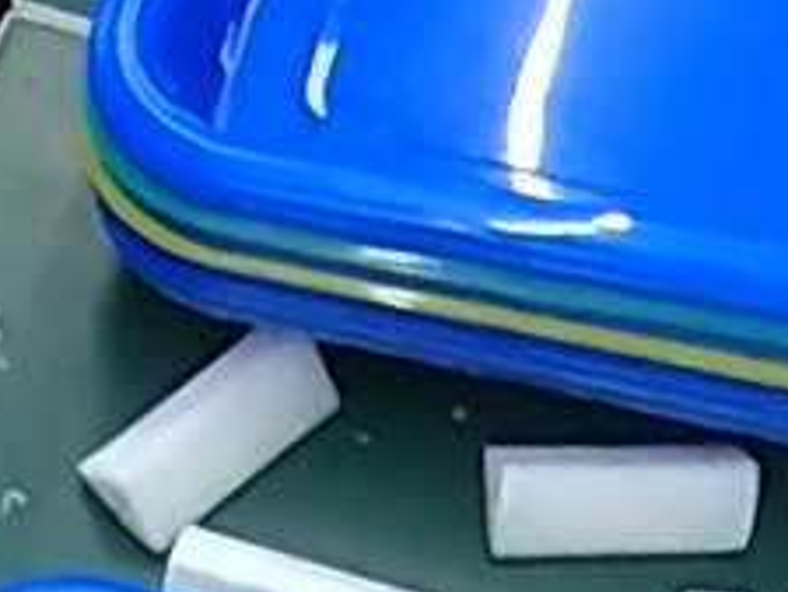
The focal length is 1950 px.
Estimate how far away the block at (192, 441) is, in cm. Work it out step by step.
Edge pixels: (113, 515), (318, 347)
Physical size ≈ 4.7 cm
Size in the image = √((318 - 113)² + (515 - 347)²) = 265 px
Depth = focal length × physical size / size in the image = 1950 × 4.7 / 265 = 34.6 cm
